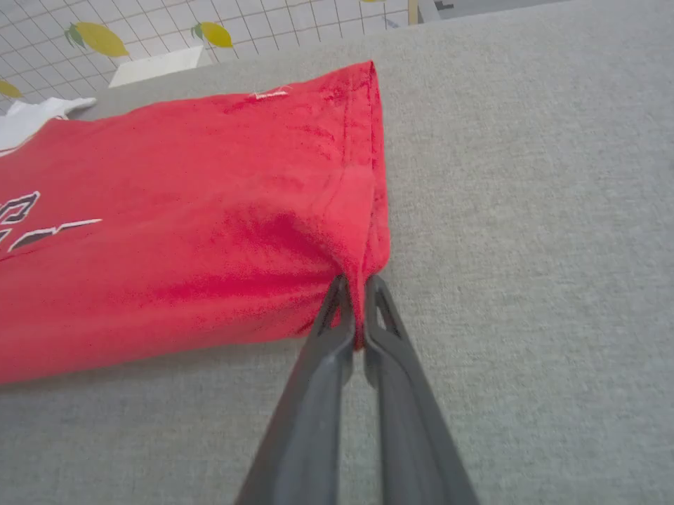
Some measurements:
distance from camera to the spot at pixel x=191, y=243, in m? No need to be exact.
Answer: Approximately 0.17 metres.
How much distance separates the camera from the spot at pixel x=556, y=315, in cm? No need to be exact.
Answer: Approximately 15 centimetres.
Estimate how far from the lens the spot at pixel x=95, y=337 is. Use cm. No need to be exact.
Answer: Depth: 16 centimetres.
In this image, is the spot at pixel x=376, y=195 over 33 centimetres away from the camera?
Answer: No.
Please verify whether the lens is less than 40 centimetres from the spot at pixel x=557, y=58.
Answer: Yes.
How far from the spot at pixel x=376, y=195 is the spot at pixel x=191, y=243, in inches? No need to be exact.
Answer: Looks like 4 inches.
